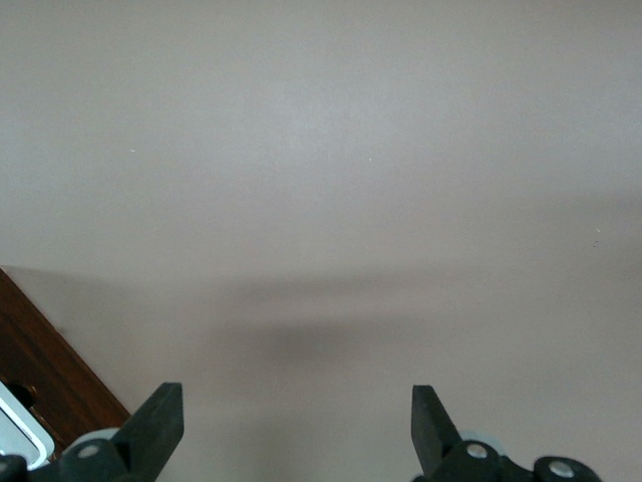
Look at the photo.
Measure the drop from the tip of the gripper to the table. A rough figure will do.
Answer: about 41 cm
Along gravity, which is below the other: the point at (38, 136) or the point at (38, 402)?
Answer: the point at (38, 136)
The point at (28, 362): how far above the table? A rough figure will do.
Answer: about 8 cm
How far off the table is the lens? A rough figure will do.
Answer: about 56 cm
